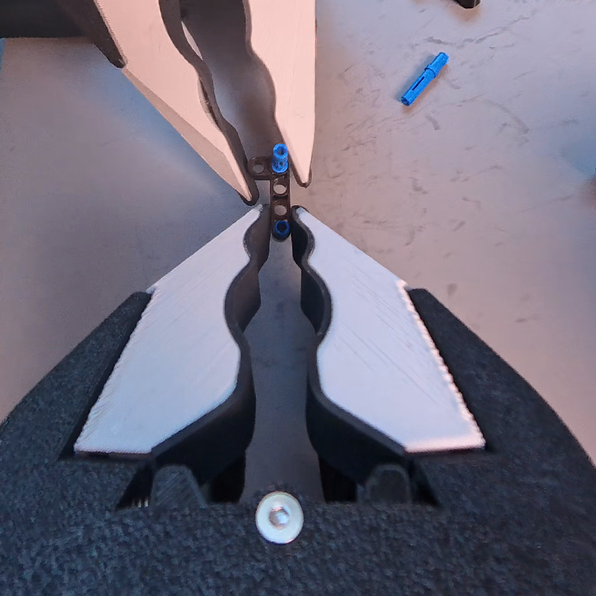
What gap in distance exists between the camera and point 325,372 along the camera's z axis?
7.8cm

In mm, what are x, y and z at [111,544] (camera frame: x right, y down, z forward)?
(-22, 29, 52)

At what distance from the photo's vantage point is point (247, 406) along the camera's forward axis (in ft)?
0.256

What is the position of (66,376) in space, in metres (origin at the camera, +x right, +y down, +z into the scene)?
(-0.042, 0.014, 0.076)

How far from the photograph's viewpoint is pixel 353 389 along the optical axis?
7.5 centimetres

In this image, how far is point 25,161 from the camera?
0.746ft

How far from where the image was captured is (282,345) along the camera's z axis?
163mm

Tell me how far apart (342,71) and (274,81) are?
0.193 ft

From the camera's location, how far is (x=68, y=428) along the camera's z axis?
0.068 meters

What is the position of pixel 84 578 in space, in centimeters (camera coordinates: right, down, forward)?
(-2.4, 3.1, 5.0)

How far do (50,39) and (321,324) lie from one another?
0.274 m

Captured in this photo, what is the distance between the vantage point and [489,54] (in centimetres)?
15.5

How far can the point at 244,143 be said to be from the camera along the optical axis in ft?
0.602

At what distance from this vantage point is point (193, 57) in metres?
0.138
